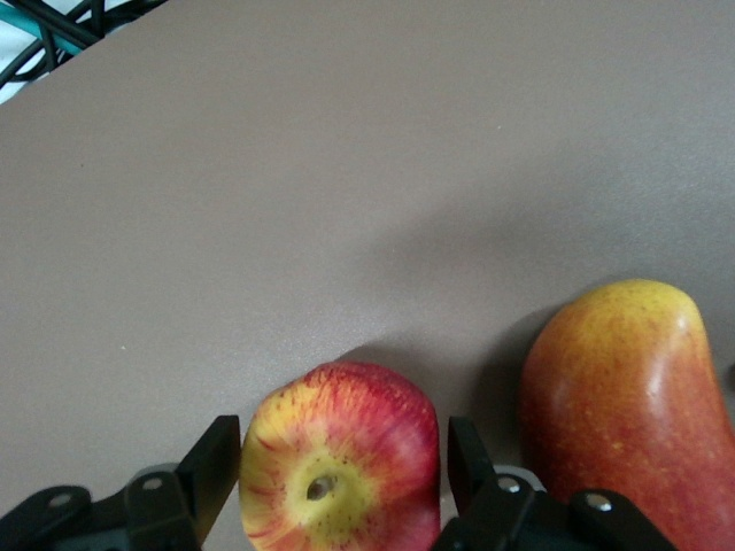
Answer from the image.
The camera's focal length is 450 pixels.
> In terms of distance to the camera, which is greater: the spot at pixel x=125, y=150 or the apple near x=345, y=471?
the spot at pixel x=125, y=150
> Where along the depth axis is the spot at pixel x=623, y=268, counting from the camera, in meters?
0.179 meters
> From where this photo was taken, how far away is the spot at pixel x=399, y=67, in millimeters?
199 millimeters
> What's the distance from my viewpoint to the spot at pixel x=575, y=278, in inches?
7.1 inches
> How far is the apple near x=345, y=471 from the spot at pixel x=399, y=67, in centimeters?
16.8 centimeters
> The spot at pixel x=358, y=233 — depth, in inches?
7.7 inches
